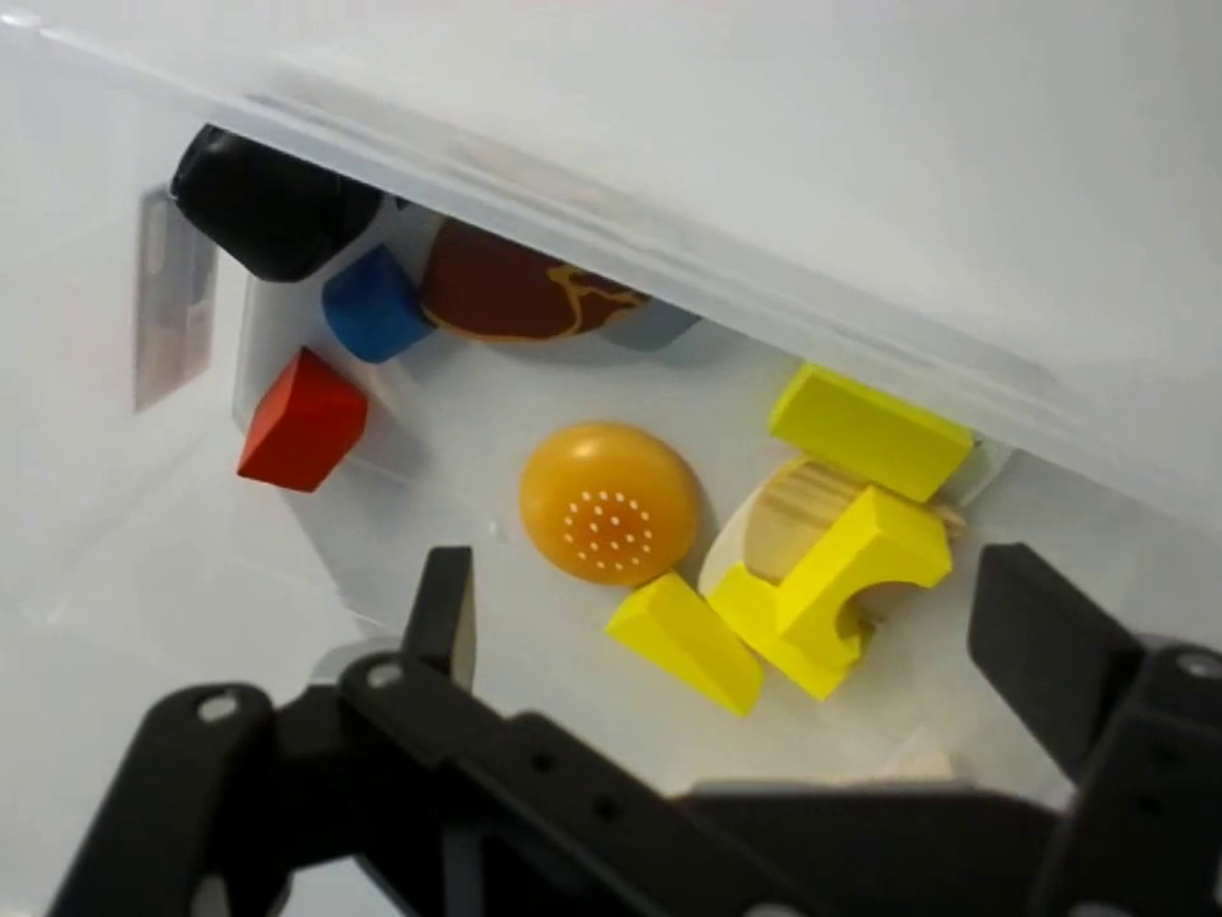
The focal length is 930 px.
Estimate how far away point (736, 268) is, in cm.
31.5
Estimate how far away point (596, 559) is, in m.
0.365
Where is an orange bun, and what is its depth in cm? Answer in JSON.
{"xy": [607, 503], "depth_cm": 35.1}
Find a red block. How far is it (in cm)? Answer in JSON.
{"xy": [306, 420], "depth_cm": 34.1}
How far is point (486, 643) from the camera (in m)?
0.439
